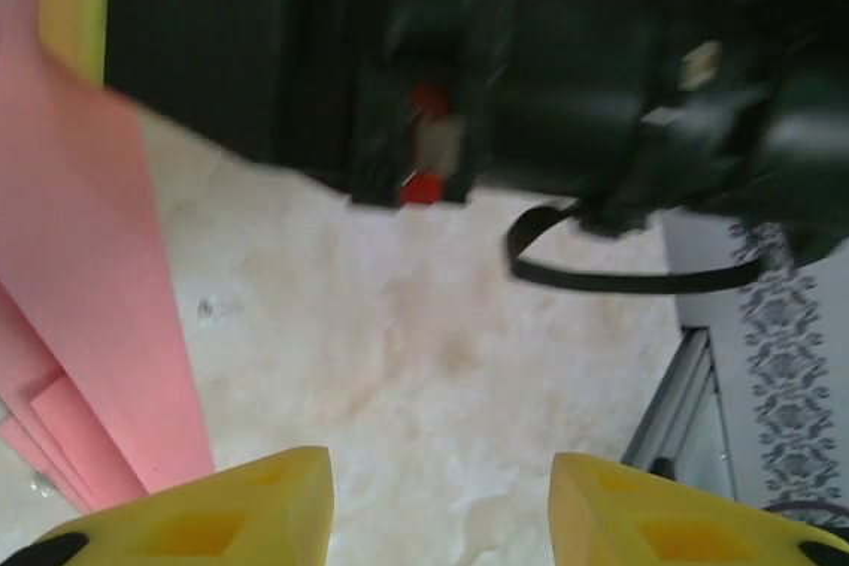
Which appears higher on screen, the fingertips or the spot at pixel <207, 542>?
In the shot, the fingertips appear higher than the spot at pixel <207, 542>.

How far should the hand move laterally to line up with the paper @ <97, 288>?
The off-center distance of the paper @ <97, 288> from the gripper centerline is 0.083 metres left.

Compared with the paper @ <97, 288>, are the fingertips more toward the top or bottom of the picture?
The fingertips are closer to the bottom edge than the paper @ <97, 288>.

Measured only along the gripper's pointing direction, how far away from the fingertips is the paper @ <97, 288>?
The forward offset of the paper @ <97, 288> from the gripper's fingertips along the tool axis is 0.054 metres.

